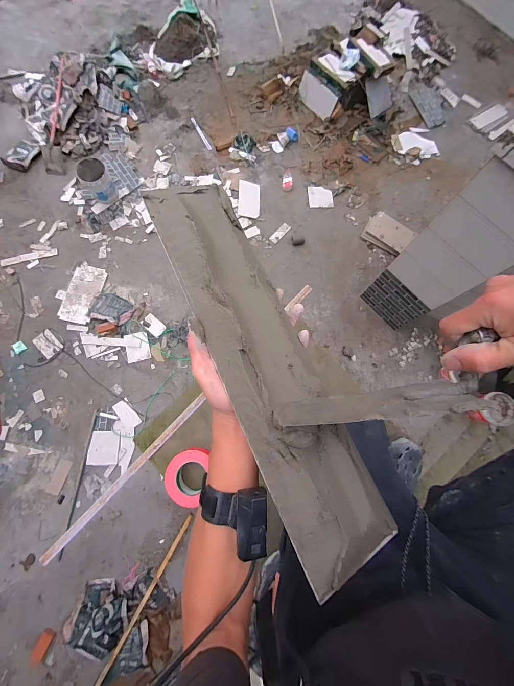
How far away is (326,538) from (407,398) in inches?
6.34

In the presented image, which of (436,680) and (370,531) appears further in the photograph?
(370,531)

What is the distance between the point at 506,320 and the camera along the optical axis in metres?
0.233

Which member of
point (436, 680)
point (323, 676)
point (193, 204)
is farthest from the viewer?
point (193, 204)

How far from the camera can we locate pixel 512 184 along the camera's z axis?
4.940ft

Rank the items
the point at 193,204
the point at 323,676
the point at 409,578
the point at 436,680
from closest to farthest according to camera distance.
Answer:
the point at 436,680, the point at 323,676, the point at 193,204, the point at 409,578

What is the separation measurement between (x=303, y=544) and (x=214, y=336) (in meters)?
0.242

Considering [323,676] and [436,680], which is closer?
[436,680]

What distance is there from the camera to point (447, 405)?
0.250 m

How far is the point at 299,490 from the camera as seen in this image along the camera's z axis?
298 mm

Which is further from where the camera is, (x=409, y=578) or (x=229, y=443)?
(x=409, y=578)

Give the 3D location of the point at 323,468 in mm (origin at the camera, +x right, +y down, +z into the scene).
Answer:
(73, 137, 315)

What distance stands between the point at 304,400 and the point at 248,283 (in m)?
0.162

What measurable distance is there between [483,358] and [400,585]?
397mm

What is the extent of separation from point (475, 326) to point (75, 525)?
3.059ft

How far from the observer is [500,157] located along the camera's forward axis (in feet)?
4.800

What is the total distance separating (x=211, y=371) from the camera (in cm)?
33.9

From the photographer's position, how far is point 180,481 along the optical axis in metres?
0.730

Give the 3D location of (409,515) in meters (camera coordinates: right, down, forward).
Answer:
(0.267, 0.303, 0.506)

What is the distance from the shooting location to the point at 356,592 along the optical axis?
41.7 centimetres

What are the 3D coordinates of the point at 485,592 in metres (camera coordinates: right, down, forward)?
(0.335, 0.366, 0.423)

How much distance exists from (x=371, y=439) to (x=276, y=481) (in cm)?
39.8

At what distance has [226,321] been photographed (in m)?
0.333
